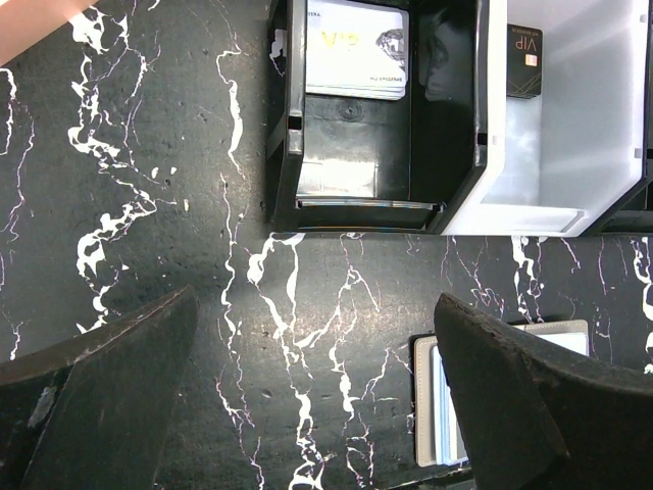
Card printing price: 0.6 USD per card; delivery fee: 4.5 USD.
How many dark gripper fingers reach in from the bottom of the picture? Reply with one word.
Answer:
Two
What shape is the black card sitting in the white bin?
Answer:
A rectangle
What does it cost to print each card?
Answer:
Printing costs 0.6 USD per card.
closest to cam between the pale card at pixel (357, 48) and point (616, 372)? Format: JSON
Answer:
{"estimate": "point (616, 372)"}
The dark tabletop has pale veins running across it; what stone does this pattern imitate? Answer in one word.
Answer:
Marble
